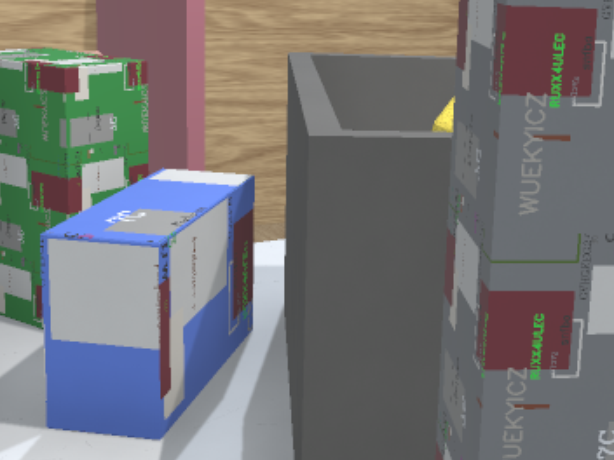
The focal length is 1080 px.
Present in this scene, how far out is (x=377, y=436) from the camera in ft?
1.427

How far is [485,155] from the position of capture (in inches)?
9.37

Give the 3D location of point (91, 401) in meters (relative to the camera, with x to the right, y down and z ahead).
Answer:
(-0.104, 0.083, 0.541)

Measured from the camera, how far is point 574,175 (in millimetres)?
228

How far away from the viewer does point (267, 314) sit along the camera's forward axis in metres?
0.715

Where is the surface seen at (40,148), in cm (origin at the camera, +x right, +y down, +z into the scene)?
(-15.6, -4.8, 65.0)

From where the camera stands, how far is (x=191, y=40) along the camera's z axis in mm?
2928

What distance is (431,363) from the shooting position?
1.403ft

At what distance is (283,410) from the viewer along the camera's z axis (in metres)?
0.572

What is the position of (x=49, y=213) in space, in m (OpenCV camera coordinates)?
(-0.152, -0.010, 0.657)

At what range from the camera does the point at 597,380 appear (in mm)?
241

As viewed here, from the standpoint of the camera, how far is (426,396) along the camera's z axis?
0.431 meters
